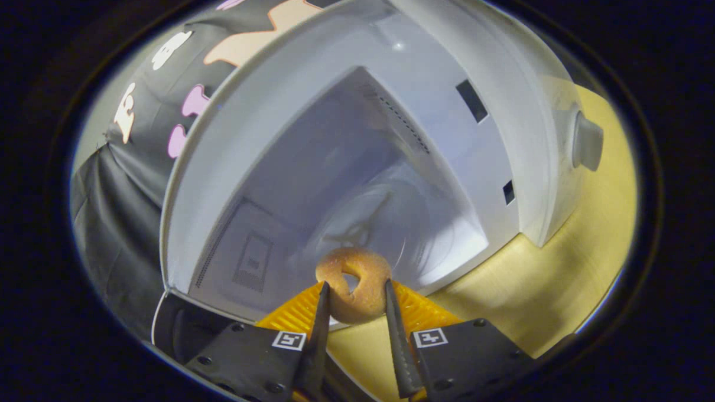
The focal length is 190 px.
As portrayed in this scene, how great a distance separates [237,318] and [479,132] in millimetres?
277

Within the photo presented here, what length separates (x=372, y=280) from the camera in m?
0.12

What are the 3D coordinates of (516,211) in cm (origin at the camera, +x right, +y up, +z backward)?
(13.5, -1.0, -12.1)

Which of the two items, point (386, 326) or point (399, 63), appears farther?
point (386, 326)

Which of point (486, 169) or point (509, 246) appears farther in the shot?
point (509, 246)

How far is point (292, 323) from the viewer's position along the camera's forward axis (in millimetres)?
76

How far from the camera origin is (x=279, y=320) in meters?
0.08

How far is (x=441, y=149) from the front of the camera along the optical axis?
8.4cm

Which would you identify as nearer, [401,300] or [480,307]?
[401,300]

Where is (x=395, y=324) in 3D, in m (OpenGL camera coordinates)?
(0.020, -0.073, -0.078)

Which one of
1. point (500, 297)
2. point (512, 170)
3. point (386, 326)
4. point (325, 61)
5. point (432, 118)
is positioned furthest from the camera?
point (386, 326)

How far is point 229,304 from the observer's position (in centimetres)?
14.7

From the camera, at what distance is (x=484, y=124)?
7.4 cm

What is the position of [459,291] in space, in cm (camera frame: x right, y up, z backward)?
(11.2, -11.2, -16.5)

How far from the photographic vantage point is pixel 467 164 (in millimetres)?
90

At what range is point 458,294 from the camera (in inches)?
6.43

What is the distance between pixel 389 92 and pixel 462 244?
0.537 feet

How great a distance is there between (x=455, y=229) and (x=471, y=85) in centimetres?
15.4

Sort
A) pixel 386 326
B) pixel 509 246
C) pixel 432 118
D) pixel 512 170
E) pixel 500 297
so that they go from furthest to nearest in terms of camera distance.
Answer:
1. pixel 386 326
2. pixel 509 246
3. pixel 500 297
4. pixel 512 170
5. pixel 432 118

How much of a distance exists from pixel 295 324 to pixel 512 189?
0.555 ft

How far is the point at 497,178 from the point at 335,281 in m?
0.14

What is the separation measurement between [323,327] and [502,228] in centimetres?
16.6

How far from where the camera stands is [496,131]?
0.08m
